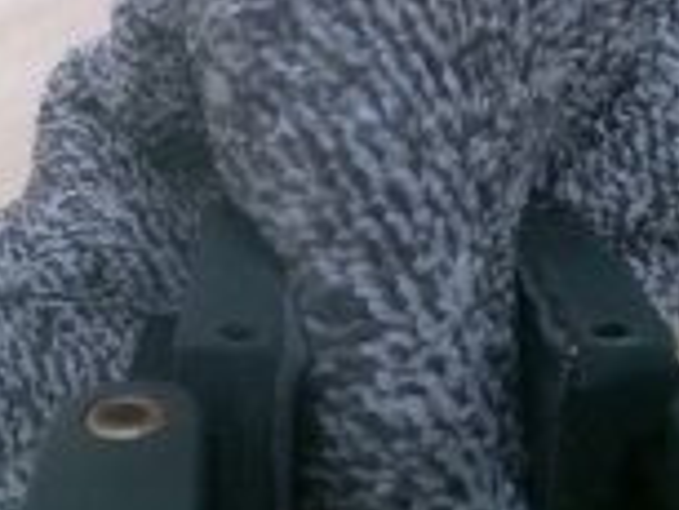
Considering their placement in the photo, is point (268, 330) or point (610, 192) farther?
point (610, 192)

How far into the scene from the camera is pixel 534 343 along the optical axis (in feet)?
0.257

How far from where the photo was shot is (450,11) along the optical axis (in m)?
0.078

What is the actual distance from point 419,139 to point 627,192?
2.8 centimetres

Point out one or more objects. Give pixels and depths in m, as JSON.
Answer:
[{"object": "cloth", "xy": [419, 117], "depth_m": 0.078}]

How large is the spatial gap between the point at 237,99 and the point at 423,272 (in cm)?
2.1

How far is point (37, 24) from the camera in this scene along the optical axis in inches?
6.16

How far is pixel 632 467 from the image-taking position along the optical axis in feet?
0.247

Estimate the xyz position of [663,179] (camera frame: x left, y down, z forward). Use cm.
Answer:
(-3.2, -0.8, 9.5)

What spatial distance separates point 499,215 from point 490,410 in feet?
0.053

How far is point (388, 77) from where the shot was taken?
77 millimetres

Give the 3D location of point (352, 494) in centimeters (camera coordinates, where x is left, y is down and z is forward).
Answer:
(-0.1, 1.9, 8.0)

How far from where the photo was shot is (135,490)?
0.062 m

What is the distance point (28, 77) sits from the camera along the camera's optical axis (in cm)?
15.2

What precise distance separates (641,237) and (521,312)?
2.3 cm

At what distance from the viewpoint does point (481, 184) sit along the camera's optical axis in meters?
0.080
